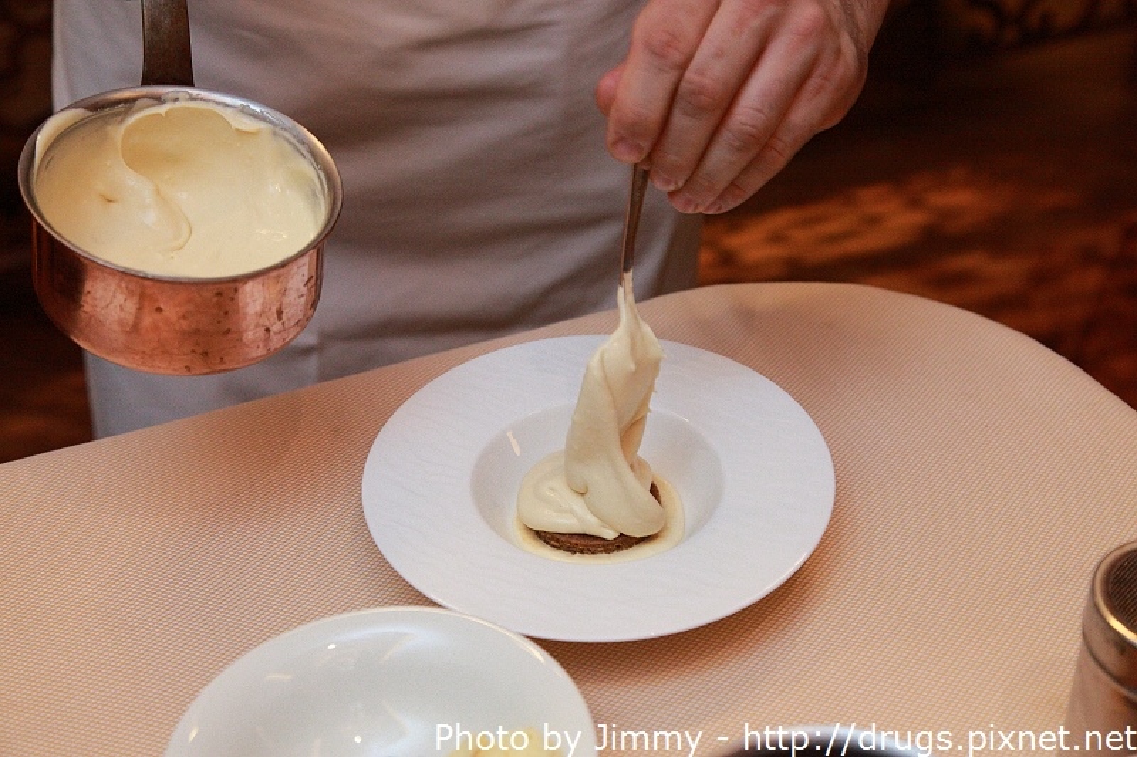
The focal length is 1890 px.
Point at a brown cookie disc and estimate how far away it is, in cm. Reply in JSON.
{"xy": [591, 540], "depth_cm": 107.7}
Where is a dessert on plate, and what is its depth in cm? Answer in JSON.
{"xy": [606, 456], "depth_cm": 107.3}
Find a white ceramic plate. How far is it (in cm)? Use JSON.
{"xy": [525, 421], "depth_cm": 113.9}
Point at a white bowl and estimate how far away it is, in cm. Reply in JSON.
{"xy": [384, 689], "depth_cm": 91.2}
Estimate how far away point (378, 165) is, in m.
1.321
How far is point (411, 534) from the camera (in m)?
1.013
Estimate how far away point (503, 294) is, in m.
1.397
